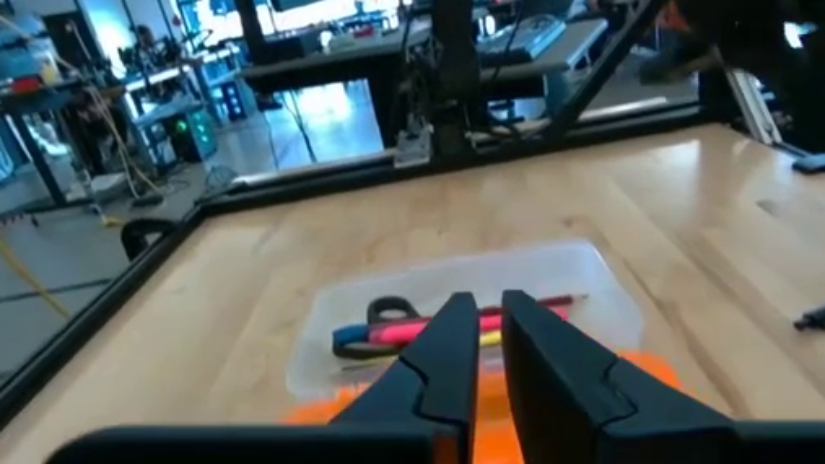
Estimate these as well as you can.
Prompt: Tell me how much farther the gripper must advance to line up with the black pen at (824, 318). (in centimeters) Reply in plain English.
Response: The forward offset of the black pen at (824, 318) from the gripper's fingertips along the tool axis is 18.8 centimeters.

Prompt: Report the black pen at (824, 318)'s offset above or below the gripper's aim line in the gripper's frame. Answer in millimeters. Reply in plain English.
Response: The up/down move of the end effector in its own frame that lines it up with the black pen at (824, 318) is 116 millimeters down.

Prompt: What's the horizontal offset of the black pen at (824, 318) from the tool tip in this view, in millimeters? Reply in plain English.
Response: The side-to-side move that centers the gripper on the black pen at (824, 318) is 232 millimeters right.

